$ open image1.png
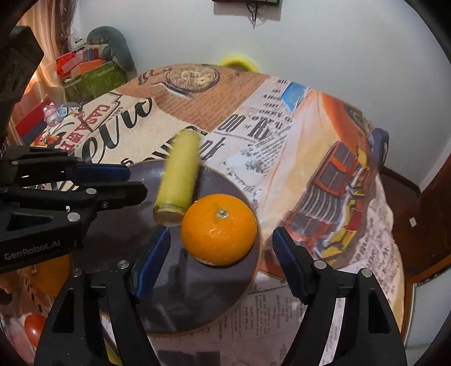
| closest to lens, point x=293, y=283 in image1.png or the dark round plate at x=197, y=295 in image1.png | point x=293, y=283 in image1.png |
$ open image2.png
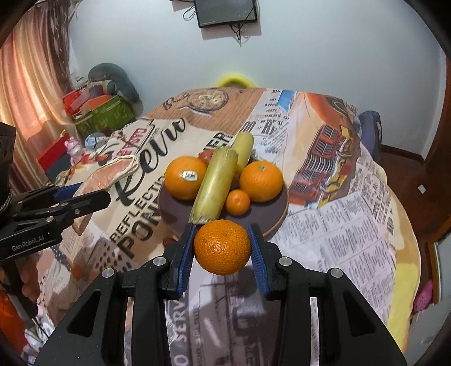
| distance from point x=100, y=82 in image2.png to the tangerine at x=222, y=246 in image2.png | 172.9 centimetres |
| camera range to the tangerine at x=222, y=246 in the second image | 9.6 centimetres |
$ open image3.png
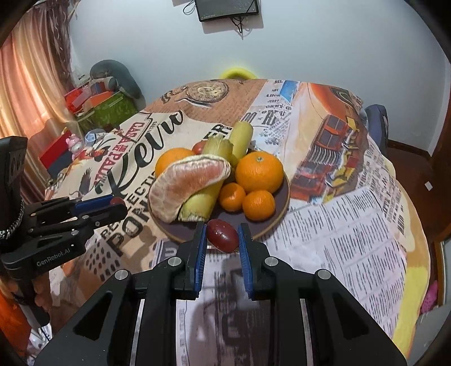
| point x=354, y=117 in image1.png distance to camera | 29.1 centimetres |
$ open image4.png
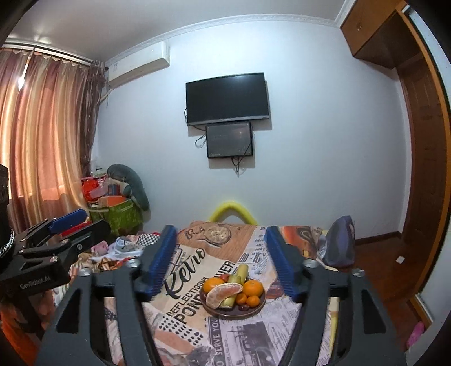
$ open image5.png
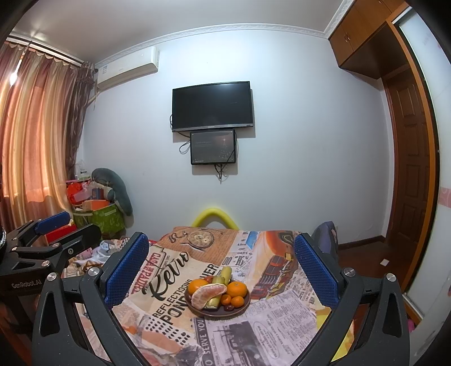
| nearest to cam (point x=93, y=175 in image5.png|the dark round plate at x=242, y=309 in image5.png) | the dark round plate at x=242, y=309 in image5.png |
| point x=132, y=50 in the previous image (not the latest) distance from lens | 142.9 centimetres |
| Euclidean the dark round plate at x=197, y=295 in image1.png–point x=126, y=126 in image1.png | 28.4 centimetres |
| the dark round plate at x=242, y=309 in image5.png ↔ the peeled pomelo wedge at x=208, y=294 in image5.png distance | 10.3 centimetres |
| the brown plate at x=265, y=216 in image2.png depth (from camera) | 22.3 centimetres |
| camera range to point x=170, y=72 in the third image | 115.1 centimetres |
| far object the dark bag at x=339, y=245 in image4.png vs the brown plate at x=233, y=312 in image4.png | the dark bag |
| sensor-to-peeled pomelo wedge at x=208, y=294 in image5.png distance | 40.0 centimetres |
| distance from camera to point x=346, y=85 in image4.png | 114.6 centimetres |
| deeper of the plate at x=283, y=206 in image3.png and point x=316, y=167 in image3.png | point x=316, y=167 in image3.png |
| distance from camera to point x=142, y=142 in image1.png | 25.6 centimetres |
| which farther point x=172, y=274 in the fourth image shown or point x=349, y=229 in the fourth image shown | point x=349, y=229 in the fourth image shown |
